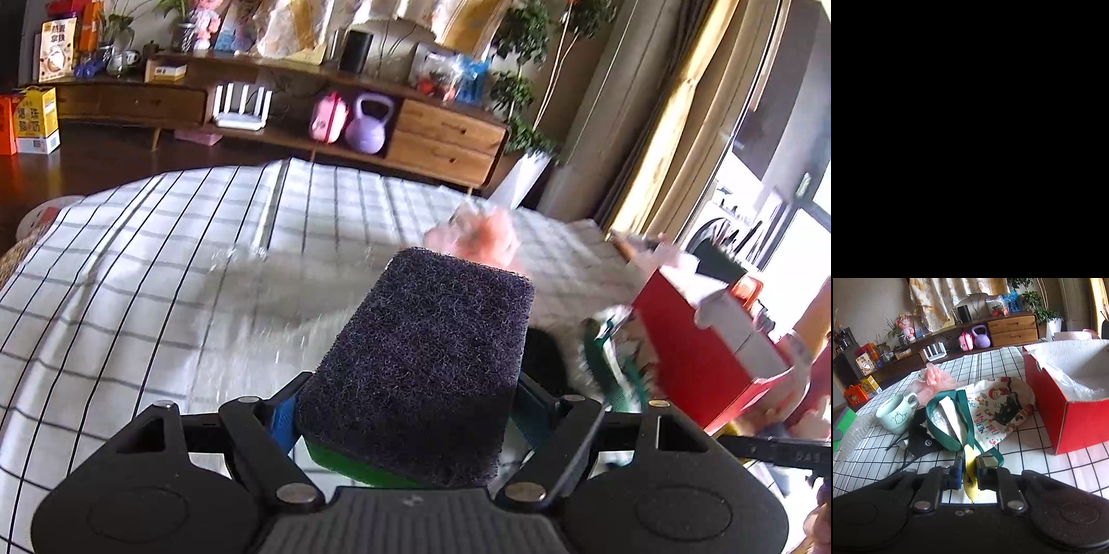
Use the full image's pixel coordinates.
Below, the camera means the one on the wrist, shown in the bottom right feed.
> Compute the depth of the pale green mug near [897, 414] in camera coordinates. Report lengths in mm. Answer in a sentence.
Along the camera's viewing axis, the pale green mug near [897, 414] is 336 mm out.
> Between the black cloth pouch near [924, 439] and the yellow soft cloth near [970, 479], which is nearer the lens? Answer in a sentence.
Between the yellow soft cloth near [970, 479] and the black cloth pouch near [924, 439], the one more in the foreground is the yellow soft cloth.
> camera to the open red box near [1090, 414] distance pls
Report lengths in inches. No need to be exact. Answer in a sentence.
The open red box near [1090, 414] is at a depth of 6 in.
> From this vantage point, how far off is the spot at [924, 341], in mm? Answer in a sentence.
The z-distance from the camera to the spot at [924, 341] is 1748 mm.
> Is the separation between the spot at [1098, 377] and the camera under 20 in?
yes
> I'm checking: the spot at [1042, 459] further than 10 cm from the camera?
yes
